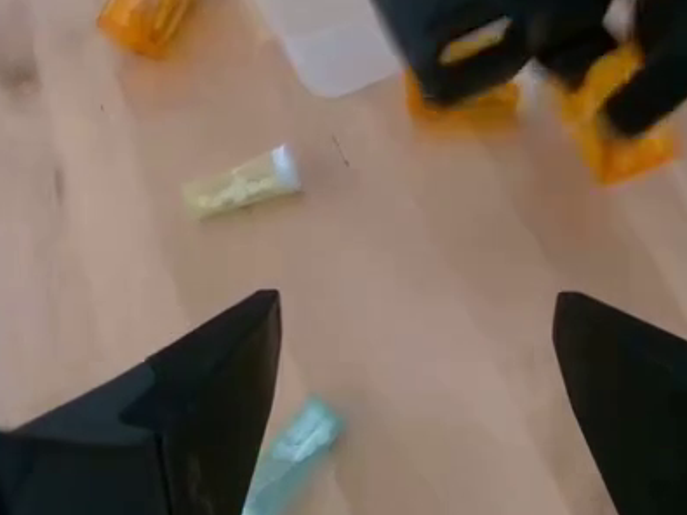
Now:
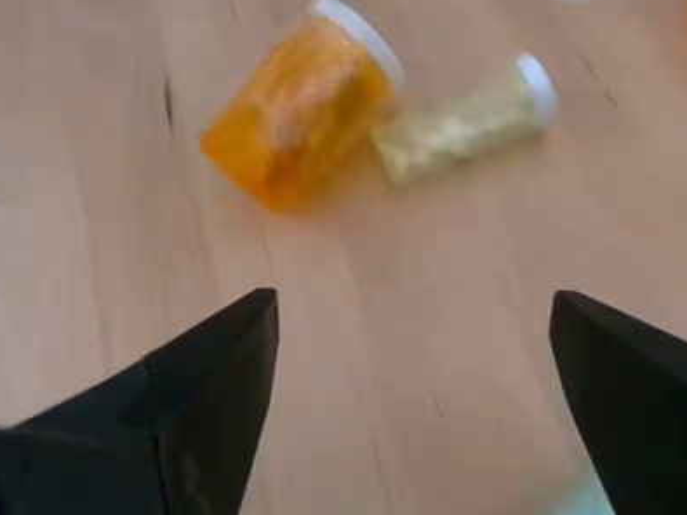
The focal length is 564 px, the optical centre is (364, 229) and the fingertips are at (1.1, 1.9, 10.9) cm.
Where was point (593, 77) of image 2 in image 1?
[337, 148]
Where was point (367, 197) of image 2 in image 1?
[182, 232]
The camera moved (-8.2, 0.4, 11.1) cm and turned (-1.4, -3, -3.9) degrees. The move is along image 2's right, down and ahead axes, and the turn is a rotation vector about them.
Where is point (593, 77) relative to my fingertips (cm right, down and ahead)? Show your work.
In image 1: (337, 148)
Lens distortion: small
Without the rotation = (337, 148) rotated by (1.4, 3, 3.9) degrees = (373, 133)
Parallax in x = 373 - 593 = -220 px
Pixels from centre = 373 - 364 = 9 px
Depth = (focal length * move right - pixels from centre * move ahead) / parallax = (564 * (-8.2) - 9 * 11.1) / (-220) = (-4624.8 - 99.9) / (-220) = -4724.7 / (-220) = 21.5 cm
Right of the camera = (x - centre x) * depth / focal length = (593 - 364) * 21.5 / 564 = 8.7 cm
Down from the camera = (y - centre y) * depth / focal length = (77 - 229) * 21.5 / 564 = -5.8 cm
From the fingertips = (right, down, depth) - fingertips = (8.7, -5.8, 21.5) - (1.1, 1.9, 10.9) = (7.6, -7.7, 10.6) cm
Between the fingers? no
